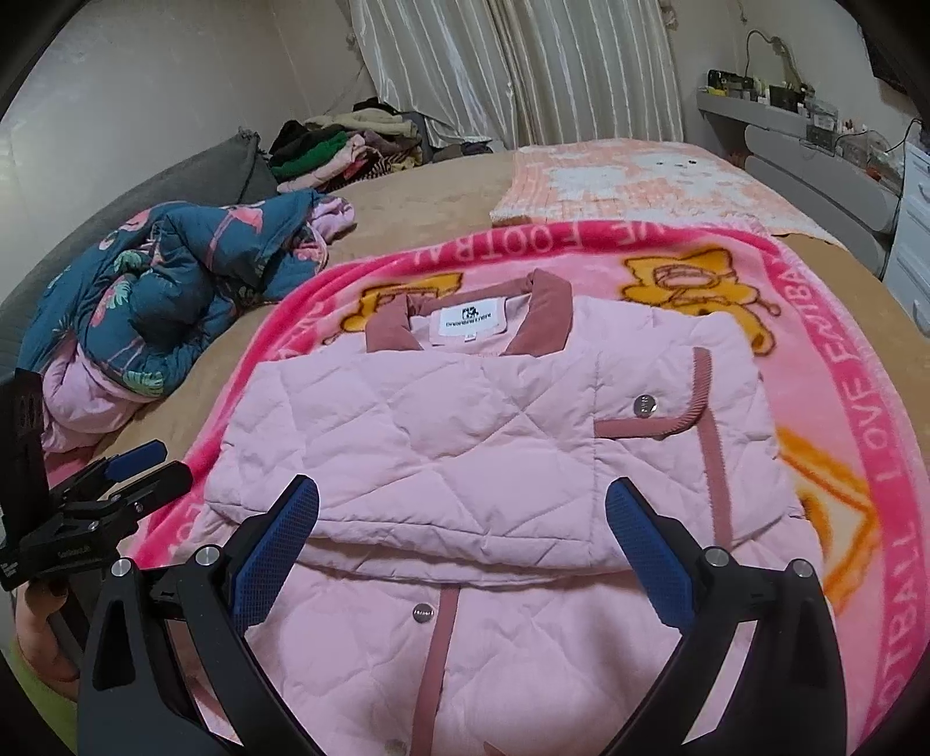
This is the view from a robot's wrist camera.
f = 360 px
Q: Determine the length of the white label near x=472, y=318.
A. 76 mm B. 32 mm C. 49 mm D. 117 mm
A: A
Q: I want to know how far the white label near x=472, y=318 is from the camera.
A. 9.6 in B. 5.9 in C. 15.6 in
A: C
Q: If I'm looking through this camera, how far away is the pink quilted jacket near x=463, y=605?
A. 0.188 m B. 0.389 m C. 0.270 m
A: A
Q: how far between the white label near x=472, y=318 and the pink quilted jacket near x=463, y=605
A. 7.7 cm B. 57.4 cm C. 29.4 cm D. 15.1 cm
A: C
